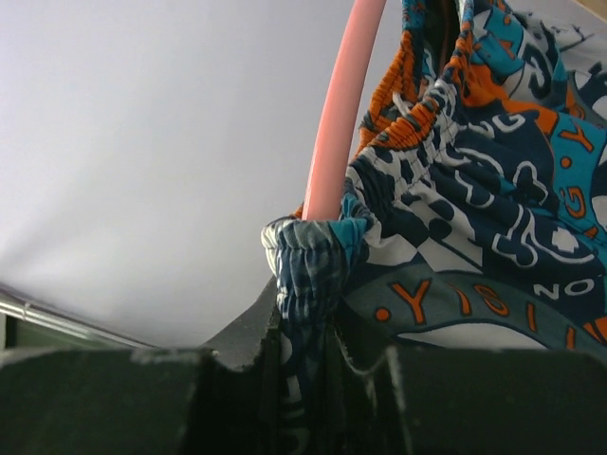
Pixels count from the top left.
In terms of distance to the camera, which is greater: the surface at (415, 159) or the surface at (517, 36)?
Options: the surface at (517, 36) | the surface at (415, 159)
the surface at (517, 36)
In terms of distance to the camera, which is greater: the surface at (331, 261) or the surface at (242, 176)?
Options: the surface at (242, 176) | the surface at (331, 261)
the surface at (242, 176)
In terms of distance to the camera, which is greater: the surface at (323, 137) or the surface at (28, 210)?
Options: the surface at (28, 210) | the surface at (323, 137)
the surface at (28, 210)
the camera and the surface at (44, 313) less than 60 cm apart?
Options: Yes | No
No
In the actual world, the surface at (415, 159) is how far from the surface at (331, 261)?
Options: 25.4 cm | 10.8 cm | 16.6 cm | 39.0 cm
10.8 cm
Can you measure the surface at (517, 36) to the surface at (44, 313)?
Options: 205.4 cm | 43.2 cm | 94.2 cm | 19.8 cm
94.2 cm
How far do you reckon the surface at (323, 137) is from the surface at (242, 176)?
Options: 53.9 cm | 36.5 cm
53.9 cm
